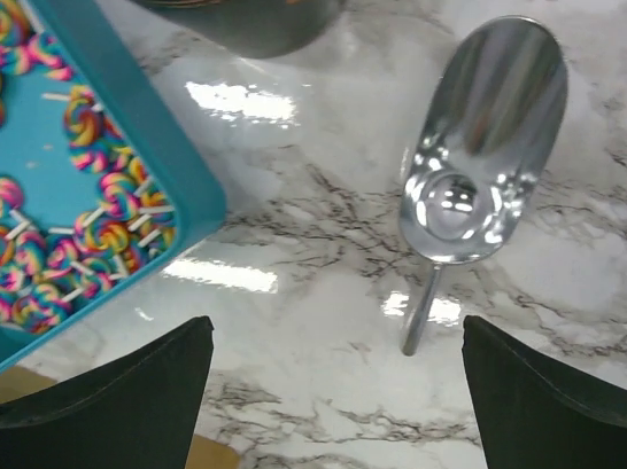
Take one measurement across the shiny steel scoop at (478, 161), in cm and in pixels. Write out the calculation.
Real size ≈ 19.2 cm
Edges: (409, 354), (529, 19)
Size in pixels = √((529 - 409)² + (354 - 19)²) = 356 px
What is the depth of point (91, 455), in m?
0.081
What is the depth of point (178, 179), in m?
0.219
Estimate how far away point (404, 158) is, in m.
0.251
